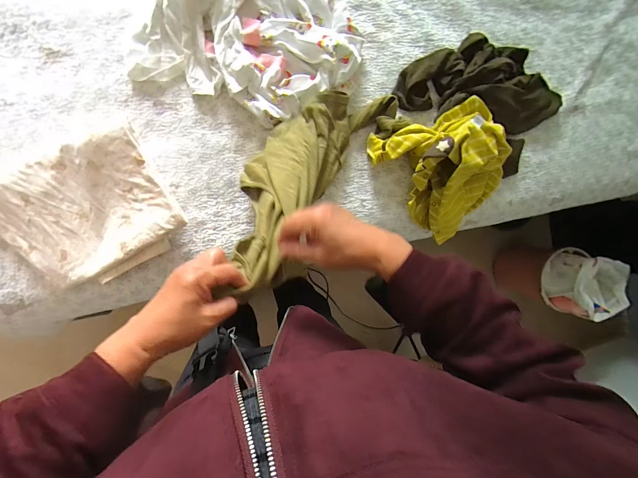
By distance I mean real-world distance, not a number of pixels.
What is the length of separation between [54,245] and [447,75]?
0.86m

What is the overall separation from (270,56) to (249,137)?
0.523 ft

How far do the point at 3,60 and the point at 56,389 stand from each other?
2.062ft

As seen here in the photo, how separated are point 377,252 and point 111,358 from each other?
263 mm

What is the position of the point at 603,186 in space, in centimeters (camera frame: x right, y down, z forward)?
(81.6, -15.1, 85.4)

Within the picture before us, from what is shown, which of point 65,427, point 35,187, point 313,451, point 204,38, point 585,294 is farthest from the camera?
point 585,294

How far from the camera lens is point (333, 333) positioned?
1.361 ft

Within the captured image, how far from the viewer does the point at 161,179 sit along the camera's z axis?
1.780 feet

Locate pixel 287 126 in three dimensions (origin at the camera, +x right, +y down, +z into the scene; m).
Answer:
(-0.063, -0.222, 0.586)

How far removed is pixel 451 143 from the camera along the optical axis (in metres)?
0.57

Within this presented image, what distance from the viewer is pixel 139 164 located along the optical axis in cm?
52.6

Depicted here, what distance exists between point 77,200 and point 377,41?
684mm

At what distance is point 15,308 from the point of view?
0.56m

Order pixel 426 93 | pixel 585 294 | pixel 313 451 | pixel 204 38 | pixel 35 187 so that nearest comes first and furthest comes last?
1. pixel 313 451
2. pixel 35 187
3. pixel 204 38
4. pixel 426 93
5. pixel 585 294

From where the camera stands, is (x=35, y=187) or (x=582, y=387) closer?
(x=582, y=387)

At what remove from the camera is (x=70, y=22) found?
21.12 inches

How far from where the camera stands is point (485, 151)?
0.60 m

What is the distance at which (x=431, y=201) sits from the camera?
2.179ft

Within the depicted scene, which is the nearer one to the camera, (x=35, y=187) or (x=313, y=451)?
(x=313, y=451)

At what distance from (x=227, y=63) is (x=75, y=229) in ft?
1.34

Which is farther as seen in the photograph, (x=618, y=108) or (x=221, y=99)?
(x=618, y=108)

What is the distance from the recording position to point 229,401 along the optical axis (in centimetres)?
21.0

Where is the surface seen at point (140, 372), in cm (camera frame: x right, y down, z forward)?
(-16.0, 12.0, 26.7)
